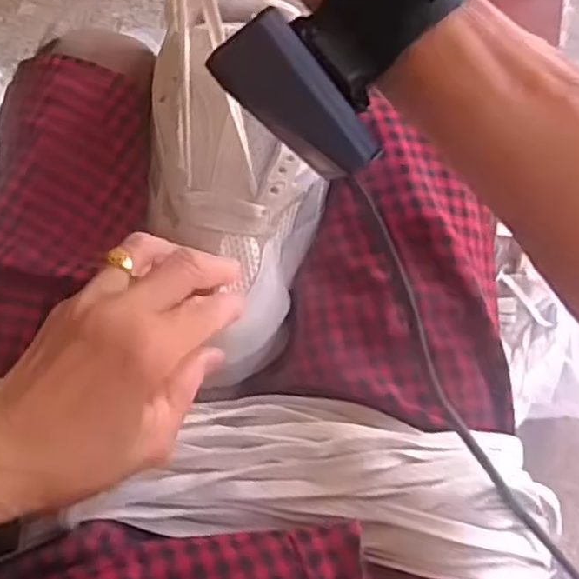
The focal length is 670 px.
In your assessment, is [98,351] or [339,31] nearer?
[339,31]

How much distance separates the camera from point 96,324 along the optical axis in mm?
290

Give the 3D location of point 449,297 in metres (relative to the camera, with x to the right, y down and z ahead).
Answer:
(0.082, 0.000, 0.382)

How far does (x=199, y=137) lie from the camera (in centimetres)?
36.1

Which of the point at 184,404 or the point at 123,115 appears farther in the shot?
the point at 123,115

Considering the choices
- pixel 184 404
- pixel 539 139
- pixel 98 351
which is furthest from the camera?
pixel 184 404

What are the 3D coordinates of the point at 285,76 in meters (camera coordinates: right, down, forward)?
(-0.002, -0.081, 0.243)

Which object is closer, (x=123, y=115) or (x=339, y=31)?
(x=339, y=31)

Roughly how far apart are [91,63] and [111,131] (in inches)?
1.95

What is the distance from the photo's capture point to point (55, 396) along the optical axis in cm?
28.3

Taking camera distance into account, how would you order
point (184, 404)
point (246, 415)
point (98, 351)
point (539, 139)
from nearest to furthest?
point (539, 139), point (98, 351), point (184, 404), point (246, 415)

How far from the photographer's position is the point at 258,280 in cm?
37.9

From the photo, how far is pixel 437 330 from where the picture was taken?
382mm

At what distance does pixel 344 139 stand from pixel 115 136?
18.8 centimetres

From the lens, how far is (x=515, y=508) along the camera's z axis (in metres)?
0.368

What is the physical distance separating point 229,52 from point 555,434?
0.695 m

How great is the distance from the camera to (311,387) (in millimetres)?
380

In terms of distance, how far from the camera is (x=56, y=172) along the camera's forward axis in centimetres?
38.0

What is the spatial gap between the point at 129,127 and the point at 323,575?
0.250m

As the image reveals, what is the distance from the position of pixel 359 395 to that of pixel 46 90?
0.836 feet

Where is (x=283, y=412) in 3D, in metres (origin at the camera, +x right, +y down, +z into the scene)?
(-0.006, 0.060, 0.377)

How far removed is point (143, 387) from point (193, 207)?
11.7 cm

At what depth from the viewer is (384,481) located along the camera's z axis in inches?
13.74
